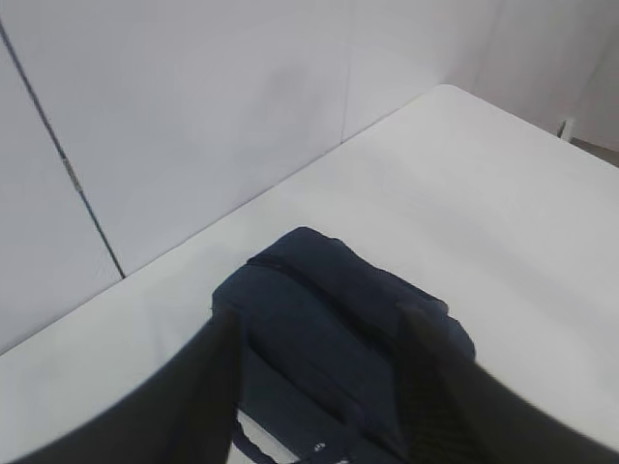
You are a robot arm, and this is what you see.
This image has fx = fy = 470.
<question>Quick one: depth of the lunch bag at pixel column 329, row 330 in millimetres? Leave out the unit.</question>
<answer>367</answer>
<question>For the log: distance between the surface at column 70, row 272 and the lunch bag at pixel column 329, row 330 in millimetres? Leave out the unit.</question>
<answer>313</answer>
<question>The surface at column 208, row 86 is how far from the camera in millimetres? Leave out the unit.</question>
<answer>503</answer>
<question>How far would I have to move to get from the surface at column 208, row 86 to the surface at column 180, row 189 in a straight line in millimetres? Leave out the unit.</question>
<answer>130</answer>
